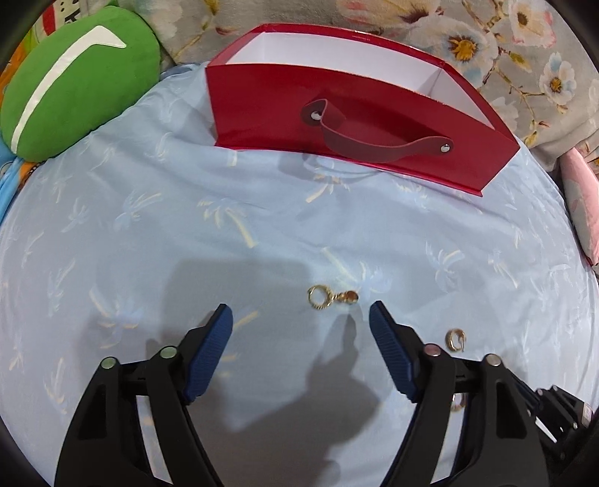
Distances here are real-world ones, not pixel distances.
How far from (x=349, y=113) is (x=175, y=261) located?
0.178 meters

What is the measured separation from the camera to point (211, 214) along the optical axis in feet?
0.526

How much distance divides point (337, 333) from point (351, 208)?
0.329 feet

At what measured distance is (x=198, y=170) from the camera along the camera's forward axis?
18.6 cm

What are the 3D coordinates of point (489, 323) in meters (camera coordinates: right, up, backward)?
(0.161, -0.068, -0.137)

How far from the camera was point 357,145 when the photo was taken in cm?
15.9

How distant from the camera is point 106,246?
0.137m

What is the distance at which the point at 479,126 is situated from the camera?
0.481ft

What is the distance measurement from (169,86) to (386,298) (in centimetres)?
41.5

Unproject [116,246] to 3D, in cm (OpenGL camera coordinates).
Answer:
(-14.2, -0.3, -13.9)

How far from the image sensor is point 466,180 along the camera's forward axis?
21.4 centimetres

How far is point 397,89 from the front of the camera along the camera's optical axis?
0.141 meters

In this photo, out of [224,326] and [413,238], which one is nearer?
[224,326]

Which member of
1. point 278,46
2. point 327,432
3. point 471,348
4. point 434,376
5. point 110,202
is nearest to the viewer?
point 434,376

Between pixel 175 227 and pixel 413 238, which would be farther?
pixel 413 238

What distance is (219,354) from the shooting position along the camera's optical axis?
0.092 metres

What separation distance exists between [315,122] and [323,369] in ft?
0.617
